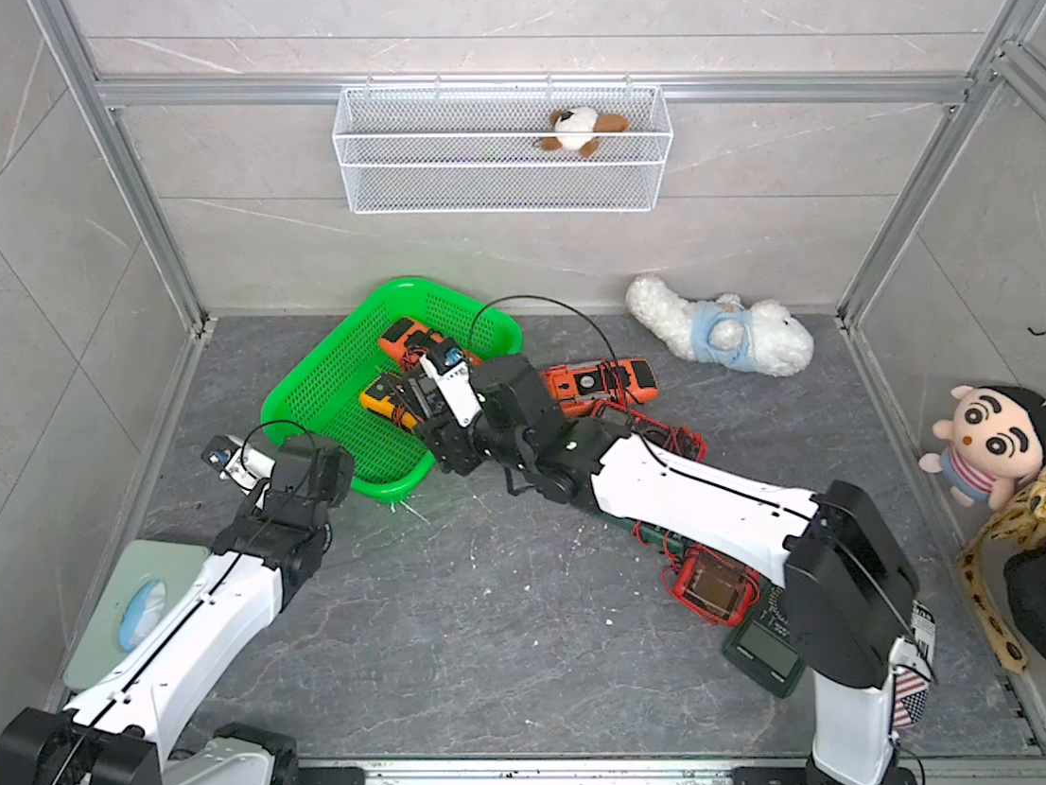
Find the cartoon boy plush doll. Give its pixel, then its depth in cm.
(994, 435), 82.8 cm
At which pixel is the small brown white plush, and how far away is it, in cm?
(573, 129), 88.3 cm
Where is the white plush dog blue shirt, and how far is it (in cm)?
(727, 332), 103.2 cm
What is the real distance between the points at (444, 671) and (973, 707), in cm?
63.0
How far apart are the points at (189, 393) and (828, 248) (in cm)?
109.2
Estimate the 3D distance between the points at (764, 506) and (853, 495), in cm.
6.3
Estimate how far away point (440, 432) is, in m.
0.754
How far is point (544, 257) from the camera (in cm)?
117.9
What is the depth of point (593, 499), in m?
0.625
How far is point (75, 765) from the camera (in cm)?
44.2
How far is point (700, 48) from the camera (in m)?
0.907
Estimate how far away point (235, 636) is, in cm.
53.5
